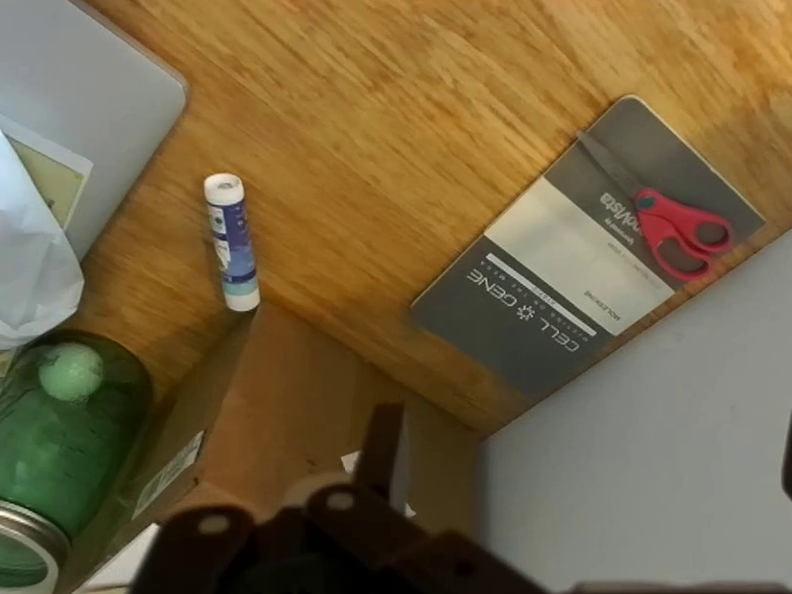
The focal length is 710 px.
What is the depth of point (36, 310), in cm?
46.4
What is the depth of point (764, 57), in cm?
38.7
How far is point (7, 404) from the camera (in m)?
0.47
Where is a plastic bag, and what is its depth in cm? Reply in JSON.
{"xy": [28, 229], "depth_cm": 41.0}
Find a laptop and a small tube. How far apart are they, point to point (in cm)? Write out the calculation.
Laptop: pixel (124, 74), depth: about 38.5 cm
Small tube: pixel (234, 242), depth: about 44.2 cm
Gap across the image: about 9.2 cm
Depth gap = 44.2 - 38.5 = 5.7 cm
Total distance = sqrt(gap across the image^2 + depth gap^2) = sqrt(9.2^2 + 5.7^2) = 10.8 cm
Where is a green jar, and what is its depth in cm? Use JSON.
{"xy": [51, 442], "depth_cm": 46.1}
